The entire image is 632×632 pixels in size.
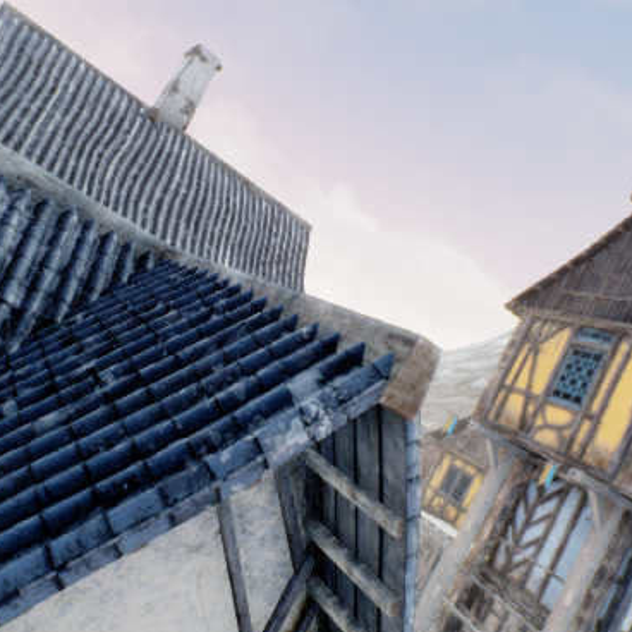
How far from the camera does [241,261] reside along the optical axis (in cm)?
1442

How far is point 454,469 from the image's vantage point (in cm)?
2712

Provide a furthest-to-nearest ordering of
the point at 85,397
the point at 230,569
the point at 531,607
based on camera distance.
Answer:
the point at 531,607
the point at 230,569
the point at 85,397

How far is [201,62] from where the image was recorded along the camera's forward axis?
47.6 feet

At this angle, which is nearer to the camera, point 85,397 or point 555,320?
point 85,397

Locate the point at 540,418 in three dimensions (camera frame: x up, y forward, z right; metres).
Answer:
(-2.12, 12.72, 4.69)

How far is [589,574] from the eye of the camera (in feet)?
38.2

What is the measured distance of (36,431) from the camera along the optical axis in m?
2.46

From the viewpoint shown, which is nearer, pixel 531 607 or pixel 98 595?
pixel 98 595

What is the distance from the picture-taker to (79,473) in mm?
2074

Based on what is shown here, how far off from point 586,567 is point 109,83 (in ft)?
48.8

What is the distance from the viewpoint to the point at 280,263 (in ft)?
51.4

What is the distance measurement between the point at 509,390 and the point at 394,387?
12.1 meters

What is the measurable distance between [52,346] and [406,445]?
2236mm

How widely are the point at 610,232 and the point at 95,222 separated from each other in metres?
12.4

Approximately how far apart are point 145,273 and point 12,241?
1.02 metres

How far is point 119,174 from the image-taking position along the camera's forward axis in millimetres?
12205

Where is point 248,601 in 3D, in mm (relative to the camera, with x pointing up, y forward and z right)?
(-1633, 3287, -419)

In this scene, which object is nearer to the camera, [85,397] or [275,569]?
[85,397]

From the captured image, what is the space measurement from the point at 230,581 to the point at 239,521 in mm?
348

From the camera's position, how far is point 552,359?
13.2m

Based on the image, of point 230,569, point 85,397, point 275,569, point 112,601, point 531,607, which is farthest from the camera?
point 531,607

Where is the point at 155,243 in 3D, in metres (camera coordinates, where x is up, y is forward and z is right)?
(0.65, 4.67, -1.44)
